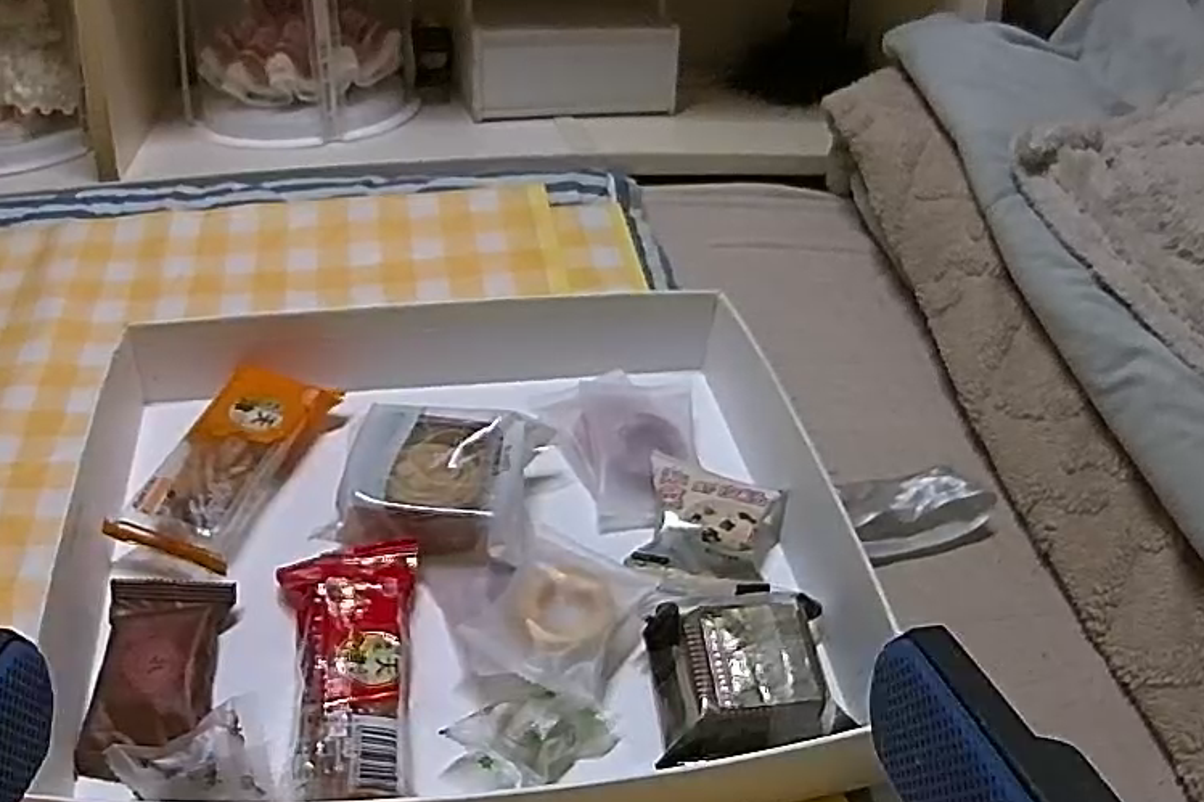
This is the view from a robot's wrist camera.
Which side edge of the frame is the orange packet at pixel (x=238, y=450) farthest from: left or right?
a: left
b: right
b
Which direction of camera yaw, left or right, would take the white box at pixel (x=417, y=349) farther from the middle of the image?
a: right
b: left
a
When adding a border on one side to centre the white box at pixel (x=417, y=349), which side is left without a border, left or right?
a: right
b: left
a
